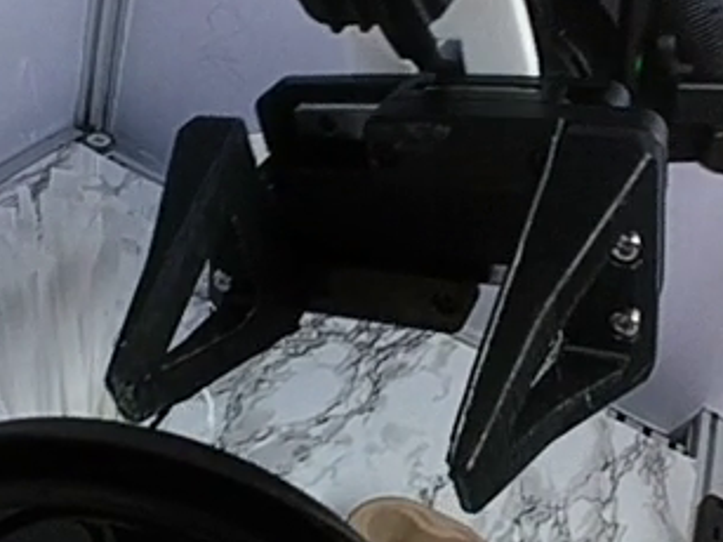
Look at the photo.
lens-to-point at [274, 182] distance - 0.224 m
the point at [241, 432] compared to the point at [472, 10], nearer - the point at [472, 10]
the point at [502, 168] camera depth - 0.183 m
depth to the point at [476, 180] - 0.189 m
